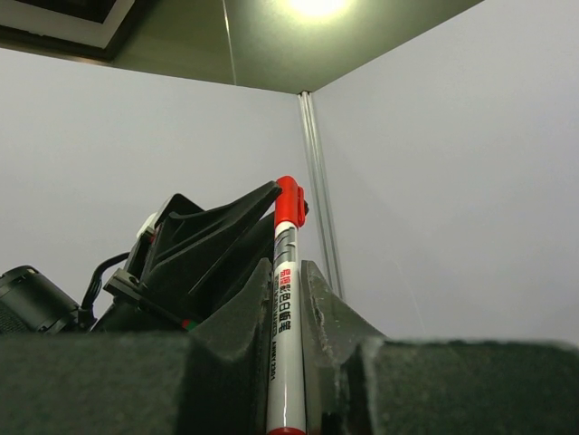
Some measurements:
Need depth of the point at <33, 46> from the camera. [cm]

202.5 cm

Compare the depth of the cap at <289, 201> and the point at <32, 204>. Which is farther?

the point at <32, 204>

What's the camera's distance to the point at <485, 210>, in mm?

718 mm

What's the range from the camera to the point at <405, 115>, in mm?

844 mm

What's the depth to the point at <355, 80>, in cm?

94.6 cm

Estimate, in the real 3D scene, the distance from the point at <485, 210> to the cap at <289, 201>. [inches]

25.3 in

